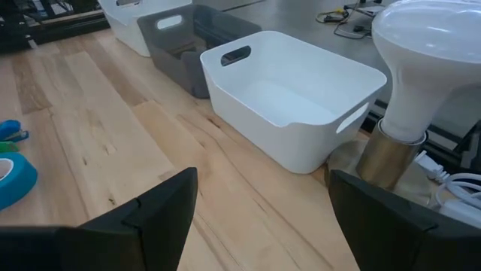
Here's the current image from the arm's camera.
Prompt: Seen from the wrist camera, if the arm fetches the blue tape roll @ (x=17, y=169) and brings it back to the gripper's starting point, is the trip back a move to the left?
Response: no

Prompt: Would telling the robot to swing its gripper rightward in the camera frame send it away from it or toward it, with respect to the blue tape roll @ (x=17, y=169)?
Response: away from it

